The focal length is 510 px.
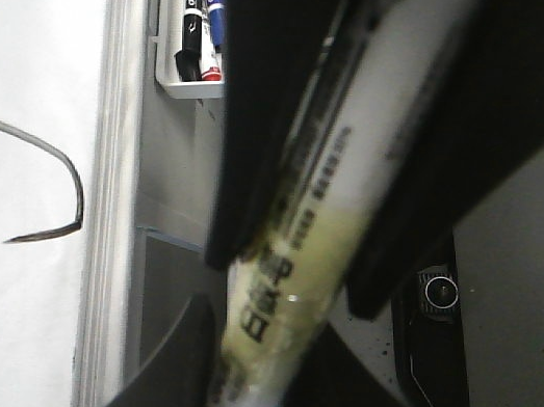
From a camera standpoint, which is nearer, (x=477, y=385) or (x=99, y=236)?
(x=99, y=236)

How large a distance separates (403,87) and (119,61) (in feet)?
0.64

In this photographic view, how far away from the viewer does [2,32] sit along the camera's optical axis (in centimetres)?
20.5

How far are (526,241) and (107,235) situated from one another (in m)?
0.59

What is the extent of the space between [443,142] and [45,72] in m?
0.19

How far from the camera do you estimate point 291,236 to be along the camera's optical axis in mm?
79

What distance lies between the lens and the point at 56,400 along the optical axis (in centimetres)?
19.8

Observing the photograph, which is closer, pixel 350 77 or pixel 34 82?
pixel 350 77

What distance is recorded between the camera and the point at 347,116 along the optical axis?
6.7 centimetres

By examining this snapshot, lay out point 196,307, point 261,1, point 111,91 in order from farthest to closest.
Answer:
point 111,91 → point 196,307 → point 261,1

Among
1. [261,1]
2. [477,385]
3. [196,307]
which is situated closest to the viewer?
[261,1]

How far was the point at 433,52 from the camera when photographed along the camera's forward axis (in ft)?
0.21

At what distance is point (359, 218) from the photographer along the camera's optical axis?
0.252 feet

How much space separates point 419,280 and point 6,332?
2.532ft

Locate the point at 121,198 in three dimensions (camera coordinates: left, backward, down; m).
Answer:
(0.065, -0.221, -0.002)

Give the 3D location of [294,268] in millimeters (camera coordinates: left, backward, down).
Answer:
(-4, -82, 10)

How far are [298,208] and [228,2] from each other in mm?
30

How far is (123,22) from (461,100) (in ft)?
0.68

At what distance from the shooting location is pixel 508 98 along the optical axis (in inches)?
2.48

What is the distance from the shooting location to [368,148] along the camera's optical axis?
70 mm

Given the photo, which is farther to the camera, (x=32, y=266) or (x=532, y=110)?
(x=32, y=266)

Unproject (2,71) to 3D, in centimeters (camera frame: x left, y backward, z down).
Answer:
(10.8, -20.3, -5.3)

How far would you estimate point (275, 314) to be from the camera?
3.49 inches
